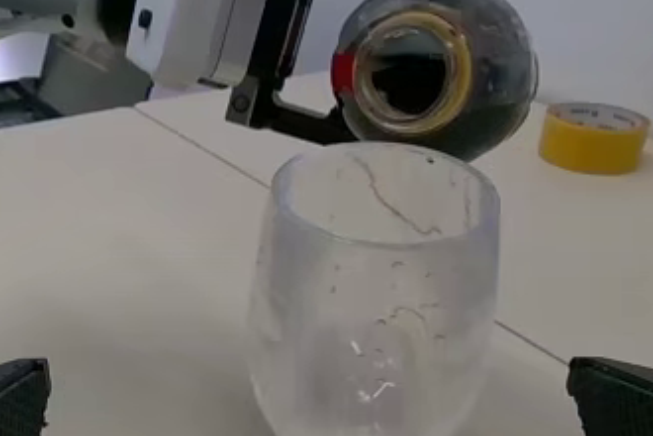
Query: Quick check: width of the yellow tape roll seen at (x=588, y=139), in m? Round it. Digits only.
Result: 0.08
